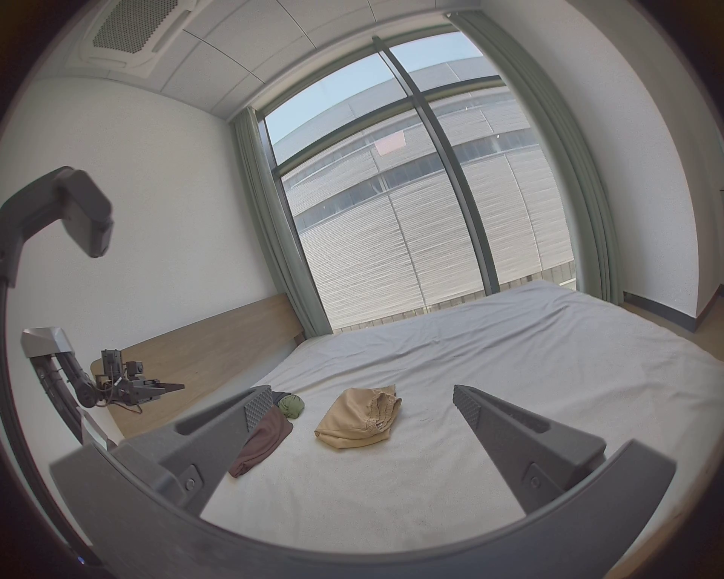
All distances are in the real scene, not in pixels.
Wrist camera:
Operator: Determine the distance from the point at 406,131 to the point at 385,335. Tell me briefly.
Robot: Close to 161 cm.
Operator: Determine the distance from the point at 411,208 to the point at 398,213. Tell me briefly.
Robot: Close to 11 cm.
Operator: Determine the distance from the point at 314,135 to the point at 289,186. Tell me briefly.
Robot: Close to 55 cm.
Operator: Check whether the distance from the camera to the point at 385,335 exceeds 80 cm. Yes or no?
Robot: Yes.
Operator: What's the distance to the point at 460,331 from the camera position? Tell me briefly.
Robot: 90 cm or so.
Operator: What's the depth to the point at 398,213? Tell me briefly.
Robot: Its depth is about 147 cm.
